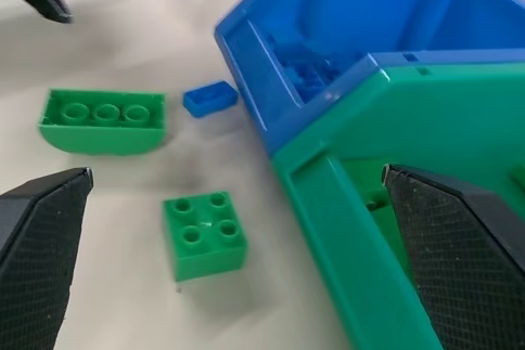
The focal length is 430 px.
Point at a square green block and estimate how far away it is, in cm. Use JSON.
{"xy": [205, 237], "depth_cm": 18.2}
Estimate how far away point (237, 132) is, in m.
0.259
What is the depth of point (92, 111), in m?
0.236
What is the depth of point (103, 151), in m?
0.227
